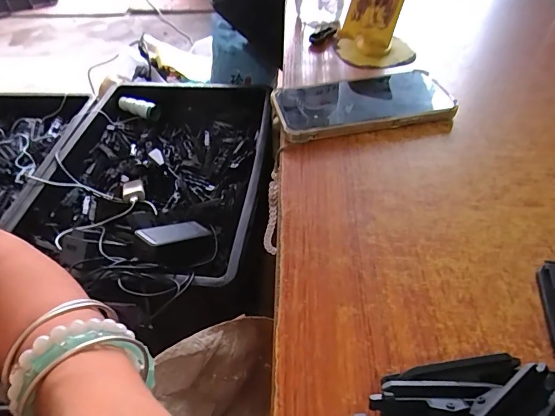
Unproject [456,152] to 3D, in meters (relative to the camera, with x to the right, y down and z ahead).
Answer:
(0.160, -0.050, 0.372)

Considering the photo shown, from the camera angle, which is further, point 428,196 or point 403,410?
point 428,196

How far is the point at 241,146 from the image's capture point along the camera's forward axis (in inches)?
35.90

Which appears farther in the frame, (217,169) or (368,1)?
(217,169)

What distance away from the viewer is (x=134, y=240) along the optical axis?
758 mm

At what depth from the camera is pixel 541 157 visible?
36.4cm

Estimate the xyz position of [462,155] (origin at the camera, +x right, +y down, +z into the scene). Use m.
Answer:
(0.164, -0.046, 0.369)

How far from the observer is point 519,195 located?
326mm

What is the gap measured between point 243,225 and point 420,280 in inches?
17.39

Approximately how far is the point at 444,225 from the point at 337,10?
398mm

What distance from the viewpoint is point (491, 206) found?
1.048 feet

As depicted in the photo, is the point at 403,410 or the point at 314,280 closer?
the point at 403,410

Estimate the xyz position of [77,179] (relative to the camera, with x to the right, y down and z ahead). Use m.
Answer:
(-0.396, -0.056, 0.824)

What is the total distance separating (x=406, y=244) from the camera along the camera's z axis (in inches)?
11.49

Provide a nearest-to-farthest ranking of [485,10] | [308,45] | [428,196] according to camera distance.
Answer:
[428,196]
[308,45]
[485,10]

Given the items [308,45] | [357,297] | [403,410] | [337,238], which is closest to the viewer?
[403,410]

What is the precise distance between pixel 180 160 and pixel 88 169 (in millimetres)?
195

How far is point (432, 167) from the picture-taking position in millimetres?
355

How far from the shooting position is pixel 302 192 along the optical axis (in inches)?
13.15

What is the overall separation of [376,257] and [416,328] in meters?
0.055

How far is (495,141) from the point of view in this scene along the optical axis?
38.5 centimetres

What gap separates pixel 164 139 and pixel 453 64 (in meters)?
0.648

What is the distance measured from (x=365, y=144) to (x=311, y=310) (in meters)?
0.182
